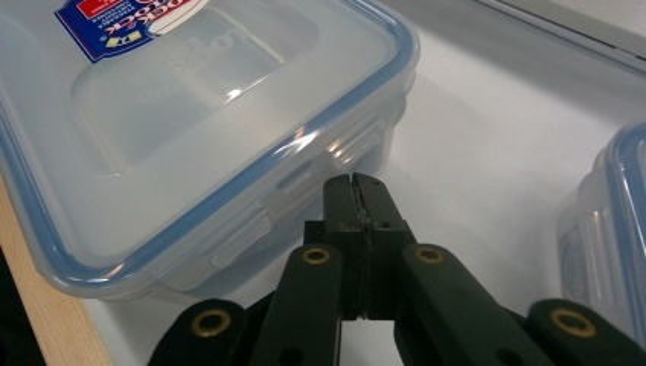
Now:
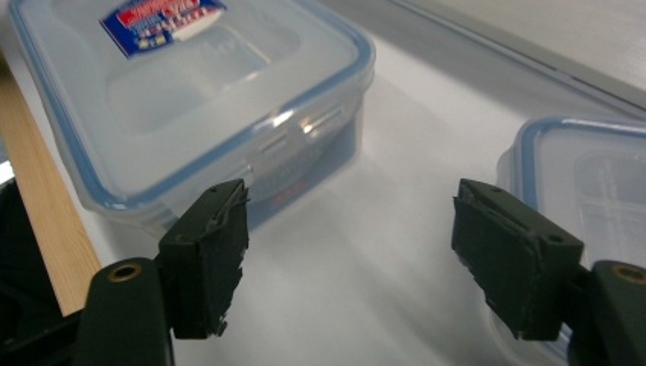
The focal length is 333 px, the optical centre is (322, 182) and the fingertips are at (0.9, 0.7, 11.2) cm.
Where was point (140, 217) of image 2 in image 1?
[123, 292]
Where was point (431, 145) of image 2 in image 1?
[474, 148]
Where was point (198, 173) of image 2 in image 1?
[199, 224]
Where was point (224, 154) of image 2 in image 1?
[233, 195]
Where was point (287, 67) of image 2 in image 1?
[306, 68]
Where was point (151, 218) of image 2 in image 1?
[139, 291]
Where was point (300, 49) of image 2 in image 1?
[321, 42]
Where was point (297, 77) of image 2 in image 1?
[320, 79]
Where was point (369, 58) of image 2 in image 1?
[412, 52]
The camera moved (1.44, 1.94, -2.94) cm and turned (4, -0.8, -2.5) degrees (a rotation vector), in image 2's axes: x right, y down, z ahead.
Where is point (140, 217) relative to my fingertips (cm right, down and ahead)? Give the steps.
Same point in image 1: (123, 292)
Lens distortion: small
Corrected for the turn = (123, 292) rotated by (-4, 0.8, 2.5) degrees = (119, 308)
Disparity in y = 308 - 217 = 91 px
Pixels from centre = 308 - 182 = 126 px
Depth = (focal length × move down - pixels from centre × move ahead) / disparity = (333 × 1.94 - 126 × (-2.94)) / 91 = (646.02 - (-370.44)) / 91 = 1016.46 / 91 = 11.2 cm
Right of the camera = (x - centre x) × depth / focal length = (140 - 322) × 11.2 / 333 = -6.1 cm
Down from the camera = (y - centre y) × depth / focal length = (217 - 182) × 11.2 / 333 = 1.2 cm
From the fingertips = (right, down, depth) - fingertips = (-6.1, 1.2, 11.2) - (0.9, 0.7, 11.2) = (-7.0, 0.5, 0.0) cm
Would the fingertips close on that exact spot? no
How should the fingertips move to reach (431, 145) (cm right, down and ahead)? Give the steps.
Same point in image 1: (474, 148)
Lens distortion: small
Corrected for the turn = (474, 148) rotated by (-4, 0.8, 2.5) degrees = (480, 178)
Disparity in x = 480 - 431 = 49 px
Pixels from centre = 480 - 322 = 158 px
Depth = (focal length × move right - pixels from centre × move ahead) / disparity = (333 × 1.44 - 158 × (-2.94)) / 49 = (479.52 - (-464.52)) / 49 = 944.04 / 49 = 19.3 cm
Right of the camera = (x - centre x) × depth / focal length = (431 - 322) × 19.3 / 333 = 6.3 cm
Down from the camera = (y - centre y) × depth / focal length = (145 - 182) × 19.3 / 333 = -2.1 cm
From the fingertips = (right, down, depth) - fingertips = (6.3, -2.1, 19.3) - (0.9, 0.7, 11.2) = (5.4, -2.8, 8.1) cm
Would the fingertips close on that exact spot? no
